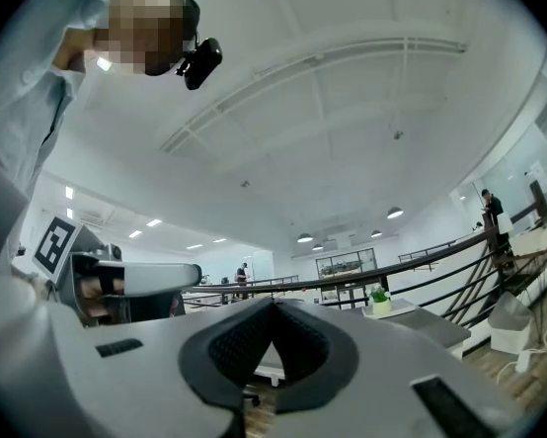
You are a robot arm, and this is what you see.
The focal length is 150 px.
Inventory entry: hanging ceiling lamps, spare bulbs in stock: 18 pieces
[request] Report the depth value at the surface at (266,182). Reply in plain English.
[reply] The depth is 4.13 meters.
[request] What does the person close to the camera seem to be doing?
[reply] They seem to be handling or demonstrating a gripper device that carries a printed square marker.
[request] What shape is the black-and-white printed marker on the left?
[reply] Square
[request] How far is the spot at (380,299) from me, looking through this camera? Reply in plain English.
[reply] 0.73 meters, roughly.
[request] the depth at the surface at (360,188)? Reply in plain English.
[reply] Estimated at 4.61 meters.
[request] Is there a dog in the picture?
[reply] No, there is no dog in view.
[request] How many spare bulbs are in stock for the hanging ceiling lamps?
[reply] 18 pieces
